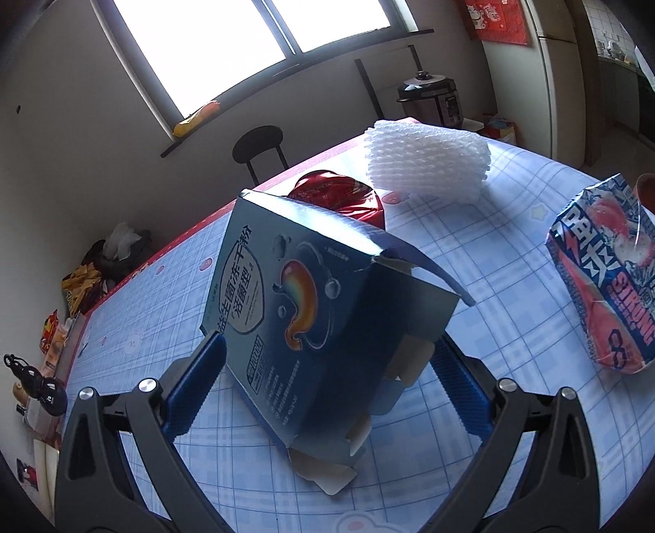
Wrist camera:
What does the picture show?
It shows a gripper's view of an open blue box and some packaging on a checked tablecloth in a home.
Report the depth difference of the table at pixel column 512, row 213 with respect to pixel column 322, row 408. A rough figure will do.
Roughly 0.07 meters.
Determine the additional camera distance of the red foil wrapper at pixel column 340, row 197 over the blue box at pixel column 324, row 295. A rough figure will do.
Roughly 0.11 meters.
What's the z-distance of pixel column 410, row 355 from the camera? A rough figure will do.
It's 0.09 meters away.
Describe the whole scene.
A table with a blue checked cloth holds an open blue box, bubble wrap, a shiny red package and a colorful snack bag. Two dark gripper fingers reach in from the bottom edge. Behind the table are a window, a dark stool, a cooker-like appliance and a pale fridge.
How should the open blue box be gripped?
Grip it gently by its sides, as thin cardboard can crush and the open flaps can bend.
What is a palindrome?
A palindrome is a word or phrase that reads the same forwards and backwards, such as "level".
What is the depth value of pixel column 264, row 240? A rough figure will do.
Somewhere near 0.14 meters.
